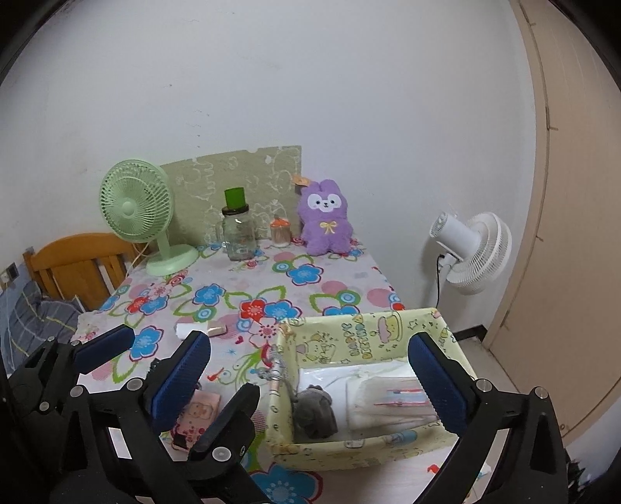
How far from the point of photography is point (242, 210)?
1.880 feet

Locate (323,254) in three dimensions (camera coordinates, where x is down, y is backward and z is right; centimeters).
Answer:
(-3.0, -63.7, 3.9)

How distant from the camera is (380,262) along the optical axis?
84.5cm

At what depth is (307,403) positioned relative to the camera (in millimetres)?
211

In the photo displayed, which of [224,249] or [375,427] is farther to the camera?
[224,249]

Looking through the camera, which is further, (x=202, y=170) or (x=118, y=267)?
(x=118, y=267)

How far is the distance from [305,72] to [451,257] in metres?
0.729

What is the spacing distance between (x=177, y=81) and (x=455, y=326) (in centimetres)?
161.0

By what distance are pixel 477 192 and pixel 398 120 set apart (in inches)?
17.41

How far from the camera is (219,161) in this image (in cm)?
62.9

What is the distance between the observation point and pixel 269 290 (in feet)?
1.639

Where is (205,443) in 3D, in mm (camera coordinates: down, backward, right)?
(66, -65, -38)

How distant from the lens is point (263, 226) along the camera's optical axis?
2.436 ft

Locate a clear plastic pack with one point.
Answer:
[392,399]

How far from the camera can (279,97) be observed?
556 millimetres

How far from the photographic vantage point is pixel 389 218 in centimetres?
77.0

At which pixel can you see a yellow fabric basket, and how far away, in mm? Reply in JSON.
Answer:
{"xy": [365, 337], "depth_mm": 280}

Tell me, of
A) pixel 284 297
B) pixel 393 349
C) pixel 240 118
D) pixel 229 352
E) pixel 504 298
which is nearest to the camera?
pixel 393 349

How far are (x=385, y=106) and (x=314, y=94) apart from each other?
0.729 ft
